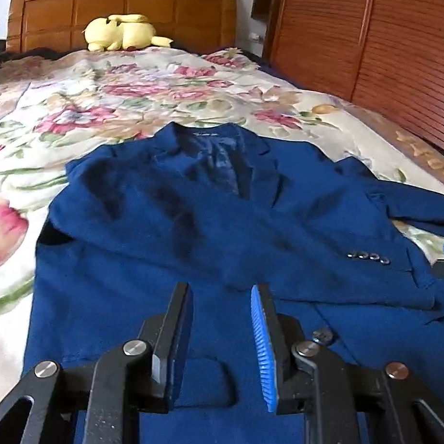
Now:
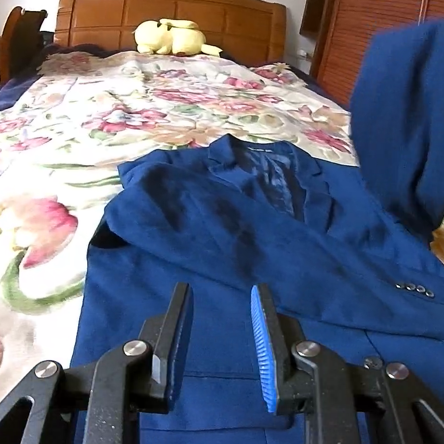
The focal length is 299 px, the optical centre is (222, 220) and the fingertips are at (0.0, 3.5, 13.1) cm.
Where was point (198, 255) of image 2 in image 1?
[139, 241]
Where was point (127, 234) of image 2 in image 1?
[69, 228]
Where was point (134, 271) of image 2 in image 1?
[78, 263]
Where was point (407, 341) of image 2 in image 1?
[360, 310]
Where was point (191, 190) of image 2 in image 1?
[133, 180]
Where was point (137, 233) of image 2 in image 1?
[79, 227]
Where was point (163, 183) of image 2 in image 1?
[104, 176]
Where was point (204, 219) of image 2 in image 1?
[145, 206]
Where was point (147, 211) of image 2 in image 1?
[88, 205]
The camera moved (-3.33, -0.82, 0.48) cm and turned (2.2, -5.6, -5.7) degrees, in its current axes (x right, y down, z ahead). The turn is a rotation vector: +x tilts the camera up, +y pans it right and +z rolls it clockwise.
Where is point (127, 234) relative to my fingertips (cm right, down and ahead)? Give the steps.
Same point in image 1: (69, 228)
Lens distortion: too large to triangulate
Depth by eye ≈ 27.9 cm
Right of the camera ≈ -9.3 cm
Down from the camera ≈ 1.3 cm
From the fingertips = (right, down, depth) - fingertips = (-9.3, 1.3, 27.9) - (0.0, 3.5, 13.1) = (-9.3, -2.2, 14.8) cm
Would closing now pinch that exact spot? no
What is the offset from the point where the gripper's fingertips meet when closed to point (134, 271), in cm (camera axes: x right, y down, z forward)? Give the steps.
Same point in image 1: (78, 263)
Lens distortion: too large to triangulate
Depth by eye ≈ 26.4 cm
Right of the camera ≈ -8.2 cm
Down from the camera ≈ 4.7 cm
From the fingertips = (right, down, depth) - fingertips = (-8.2, 4.7, 26.4) - (0.0, 3.5, 13.1) = (-8.2, 1.2, 13.3) cm
Would closing now pinch that exact spot? no
